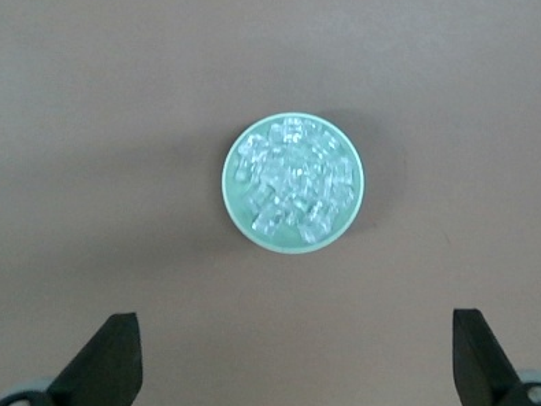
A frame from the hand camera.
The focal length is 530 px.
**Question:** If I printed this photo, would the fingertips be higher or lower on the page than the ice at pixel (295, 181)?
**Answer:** lower

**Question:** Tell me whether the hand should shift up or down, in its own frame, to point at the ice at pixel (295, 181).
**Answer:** down

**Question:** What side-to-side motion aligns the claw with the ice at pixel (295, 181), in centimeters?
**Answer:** left: 2.2 centimeters

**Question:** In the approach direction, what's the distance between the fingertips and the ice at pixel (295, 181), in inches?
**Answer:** 14.3 inches

